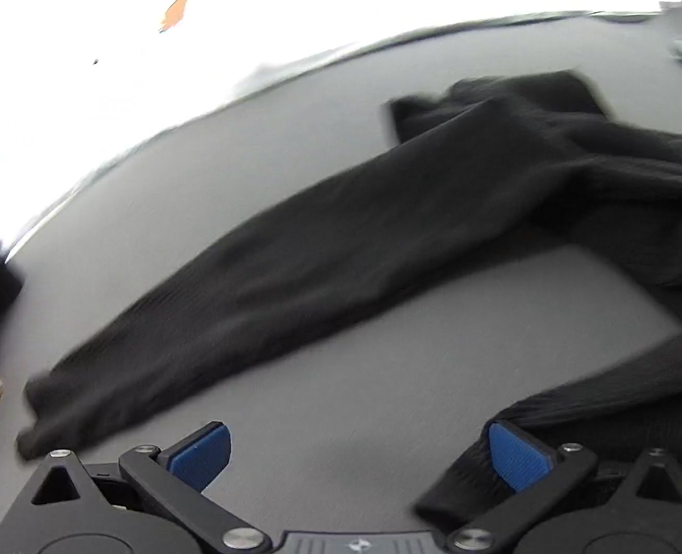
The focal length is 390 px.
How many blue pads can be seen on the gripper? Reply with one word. Two
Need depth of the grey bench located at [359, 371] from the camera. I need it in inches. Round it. It's about 7 inches away.
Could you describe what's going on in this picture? A black long-sleeved garment lies loosely spread on a grey surface, with one sleeve stretched out to the left. A black gripper with blue-padded fingers reaches in from the bottom, and the area beyond the surface is bright white.
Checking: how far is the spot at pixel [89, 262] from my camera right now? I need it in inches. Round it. I'd say 14 inches.
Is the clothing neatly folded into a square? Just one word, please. No
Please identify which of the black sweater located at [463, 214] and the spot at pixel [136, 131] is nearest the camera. The black sweater located at [463, 214], it seems.
